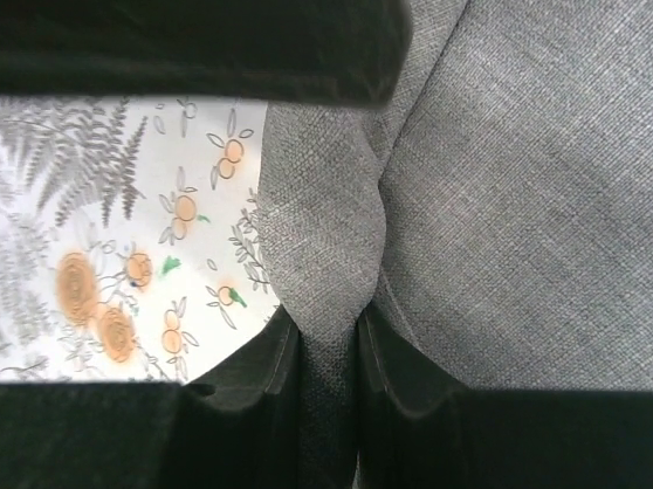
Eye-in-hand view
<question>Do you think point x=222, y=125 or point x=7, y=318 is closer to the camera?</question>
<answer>Point x=222, y=125</answer>
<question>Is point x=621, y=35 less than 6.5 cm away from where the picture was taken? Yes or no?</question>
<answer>No</answer>
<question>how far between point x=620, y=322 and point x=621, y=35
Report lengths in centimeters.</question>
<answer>7.2 cm</answer>
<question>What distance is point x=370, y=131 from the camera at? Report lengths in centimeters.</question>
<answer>13.4 cm</answer>
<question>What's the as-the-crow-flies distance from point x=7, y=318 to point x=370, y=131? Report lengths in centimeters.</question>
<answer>28.4 cm</answer>
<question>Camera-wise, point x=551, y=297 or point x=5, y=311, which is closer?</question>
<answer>Point x=551, y=297</answer>
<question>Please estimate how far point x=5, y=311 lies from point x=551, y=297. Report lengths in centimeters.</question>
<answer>32.3 cm</answer>
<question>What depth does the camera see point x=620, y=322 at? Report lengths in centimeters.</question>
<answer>11.5 cm</answer>
